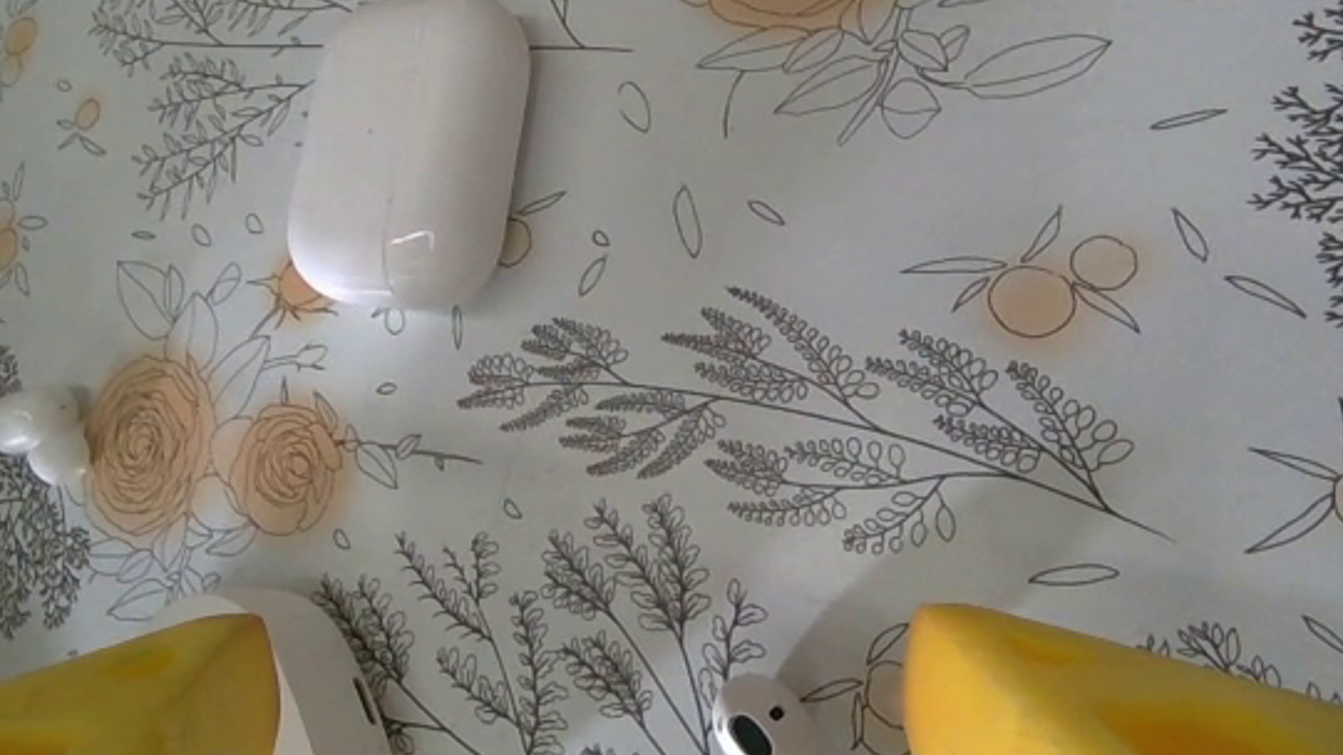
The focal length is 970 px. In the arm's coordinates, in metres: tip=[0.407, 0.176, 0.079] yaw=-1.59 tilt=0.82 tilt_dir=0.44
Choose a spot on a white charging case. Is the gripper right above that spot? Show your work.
White charging case: at (418, 98)
Where the gripper would land: (766, 620)
Error right in the image ≈ -0.050 m
Error up in the image ≈ 0.089 m
Image right, in the arm's axes = (cos(yaw), sin(yaw)) = (cos(-1.59), sin(-1.59)) = (-0.019, -1.000)
Image up, in the arm's axes = (-sin(yaw), cos(yaw)) = (1.000, -0.019)
Move = error right × image right + error up × image up = -0.050 × (-0.019, -1.000) + 0.089 × (1.000, -0.019) = (0.090, 0.048) m
Goal = tip + move = (0.407, 0.176) + (0.090, 0.048) = (0.497, 0.224) m
Length of the move = √(0.090² + 0.048²) = 0.102 m
Lined up (within 0.02 m)? 0.102 ≥ 0.02, so no
